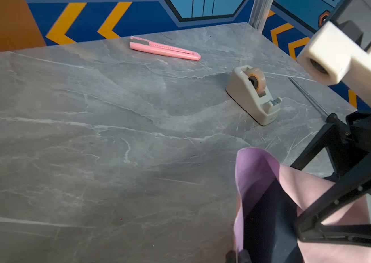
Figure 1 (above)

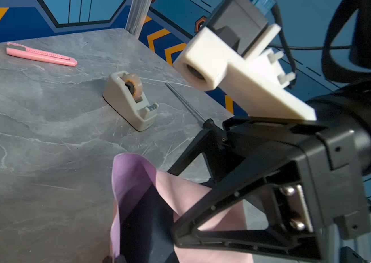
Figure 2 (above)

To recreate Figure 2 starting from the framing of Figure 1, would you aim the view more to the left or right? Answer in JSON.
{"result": "right"}
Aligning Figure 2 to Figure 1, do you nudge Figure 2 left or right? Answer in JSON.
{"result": "right"}
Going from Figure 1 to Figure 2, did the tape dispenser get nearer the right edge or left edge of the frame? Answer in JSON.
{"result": "left edge"}
